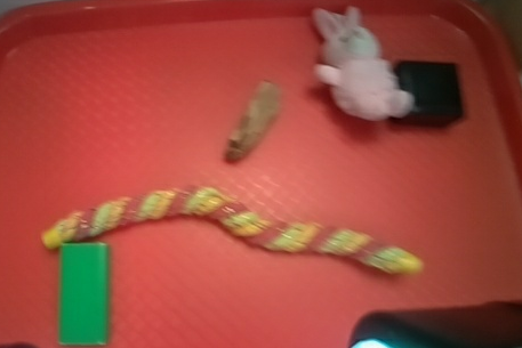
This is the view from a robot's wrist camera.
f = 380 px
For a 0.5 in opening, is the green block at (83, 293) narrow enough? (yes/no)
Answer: No.
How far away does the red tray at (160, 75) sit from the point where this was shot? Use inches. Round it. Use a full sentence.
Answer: The scene depth at the red tray at (160, 75) is 10 in.
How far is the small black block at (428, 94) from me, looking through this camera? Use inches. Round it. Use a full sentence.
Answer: The depth of the small black block at (428, 94) is 10 in.
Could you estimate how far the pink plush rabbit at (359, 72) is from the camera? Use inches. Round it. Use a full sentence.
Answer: In this image, the depth of the pink plush rabbit at (359, 72) is roughly 9 in.
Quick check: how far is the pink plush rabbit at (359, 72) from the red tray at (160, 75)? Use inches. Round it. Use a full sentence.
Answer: distance from the pink plush rabbit at (359, 72) to the red tray at (160, 75) is roughly 5 in
